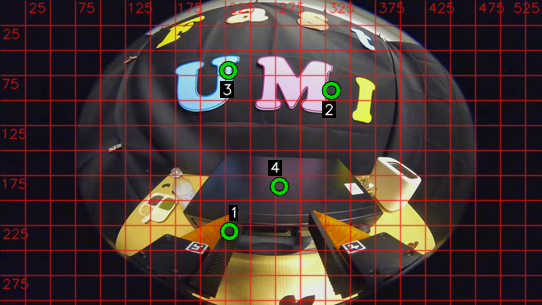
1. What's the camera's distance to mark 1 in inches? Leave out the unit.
3.9
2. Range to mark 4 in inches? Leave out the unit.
9.5
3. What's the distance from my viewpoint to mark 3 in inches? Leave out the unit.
19.1
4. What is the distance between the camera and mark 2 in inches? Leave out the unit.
22.3
